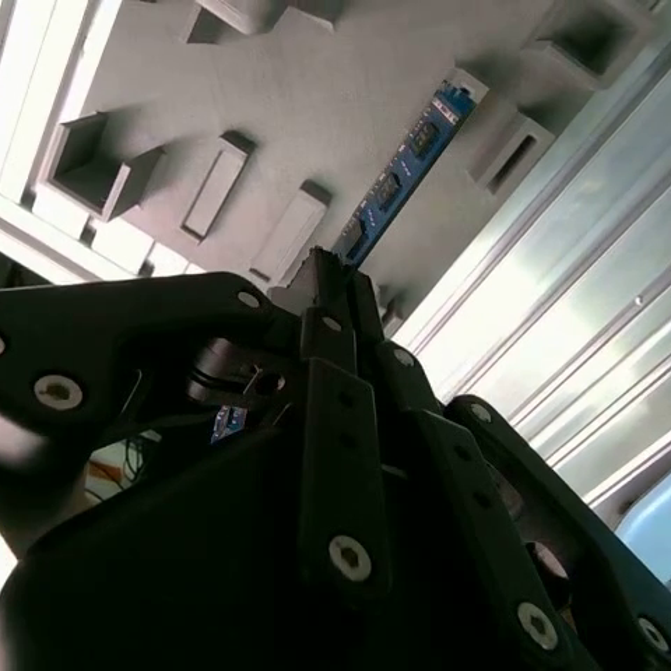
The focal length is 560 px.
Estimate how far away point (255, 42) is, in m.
0.26
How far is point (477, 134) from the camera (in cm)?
26.1
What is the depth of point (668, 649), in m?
0.08
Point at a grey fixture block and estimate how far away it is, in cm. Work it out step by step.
Location: (108, 188)
Endpoints: (53, 136), (143, 192)
Apparent size = sqrt((143 - 53)^2 + (192 - 136)^2) = 106 px
True size ≈ 5.0 cm
Distance from the camera = focal length * true size / apparent size = 560 * 5.0 / 106 = 26.4 cm
